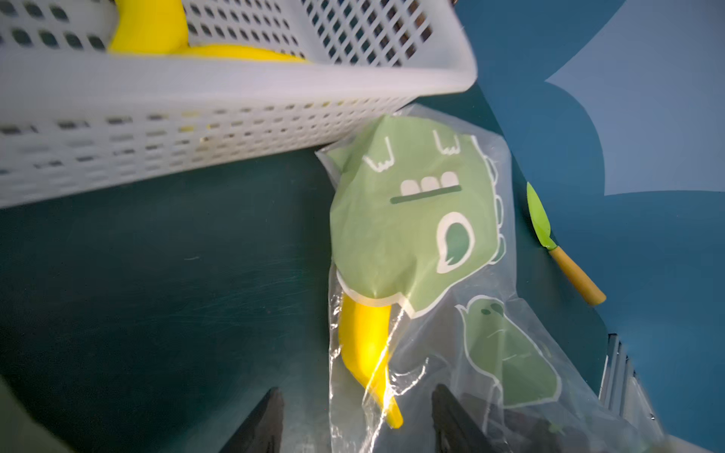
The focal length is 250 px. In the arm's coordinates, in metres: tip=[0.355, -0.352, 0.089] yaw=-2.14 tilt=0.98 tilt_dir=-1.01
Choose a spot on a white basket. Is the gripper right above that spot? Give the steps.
White basket: pixel (107, 120)
Going straight down, the gripper lands at: (292, 367)
Offset right in the picture ≈ -0.090 m
Offset up in the picture ≈ 0.072 m
Picture right, in the arm's axes = (cos(yaw), sin(yaw)) = (cos(-2.14), sin(-2.14)) = (-0.539, -0.842)
Picture up, in the arm's axes = (-sin(yaw), cos(yaw)) = (0.842, -0.539)
Move = offset right × picture right + offset up × picture up = -0.090 × (-0.539, -0.842) + 0.072 × (0.842, -0.539) = (0.109, 0.037) m
Goal = tip + move = (0.355, -0.352) + (0.109, 0.037) = (0.464, -0.315) m
Length of the move = √(0.109² + 0.037²) = 0.115 m
Lined up (within 0.02 m)? 0.115 ≥ 0.02, so no
